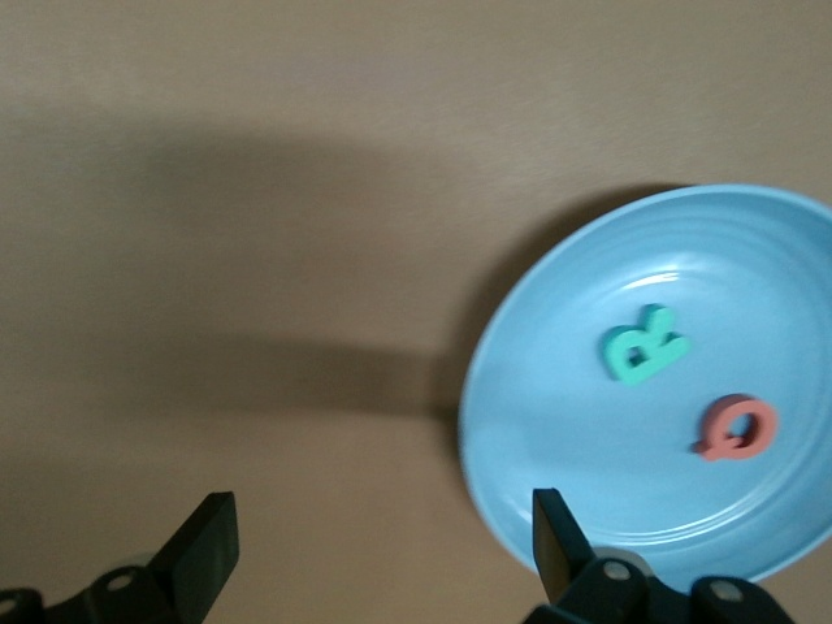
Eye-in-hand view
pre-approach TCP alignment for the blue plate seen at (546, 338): Right: 7 cm / up: 4 cm.
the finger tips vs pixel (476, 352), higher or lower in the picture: Lower.
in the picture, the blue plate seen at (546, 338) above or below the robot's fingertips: Above.
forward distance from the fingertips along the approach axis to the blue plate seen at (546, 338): 6 cm.
